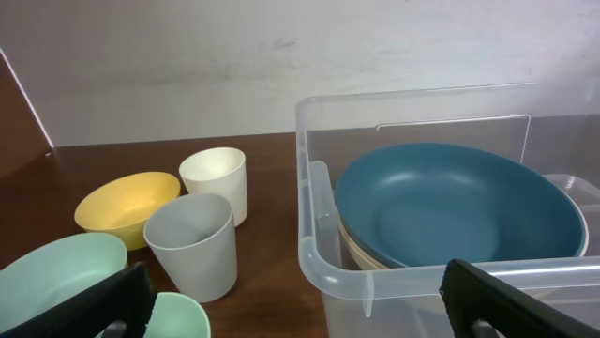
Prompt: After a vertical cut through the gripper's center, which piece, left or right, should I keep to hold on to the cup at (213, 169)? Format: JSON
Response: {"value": "left"}

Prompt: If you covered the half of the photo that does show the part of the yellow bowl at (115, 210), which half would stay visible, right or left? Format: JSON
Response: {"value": "right"}

